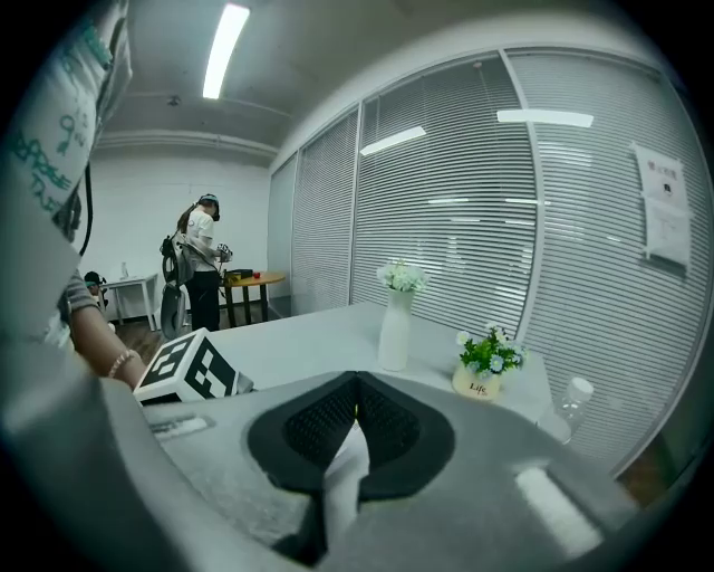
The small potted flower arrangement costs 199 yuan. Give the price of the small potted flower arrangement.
The small potted flower arrangement costs 199 yuan.
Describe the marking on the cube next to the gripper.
Black and white square marker patterns
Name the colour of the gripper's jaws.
The gripper's jaws are black.
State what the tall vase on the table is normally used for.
It is normally used for holding and displaying flowers.
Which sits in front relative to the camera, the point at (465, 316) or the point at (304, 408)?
The point at (304, 408).
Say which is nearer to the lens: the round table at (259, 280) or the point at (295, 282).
The round table at (259, 280).
